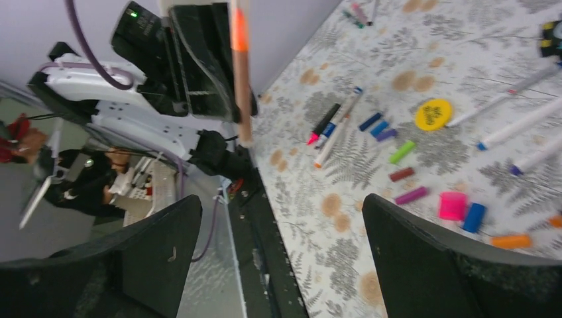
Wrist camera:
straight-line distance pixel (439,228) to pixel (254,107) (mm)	168
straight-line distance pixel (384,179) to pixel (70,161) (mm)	949
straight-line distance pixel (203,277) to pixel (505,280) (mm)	683
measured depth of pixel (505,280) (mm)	53
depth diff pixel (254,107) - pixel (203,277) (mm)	-421
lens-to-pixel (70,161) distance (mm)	895
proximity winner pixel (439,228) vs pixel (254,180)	pixel (439,228)
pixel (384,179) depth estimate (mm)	419
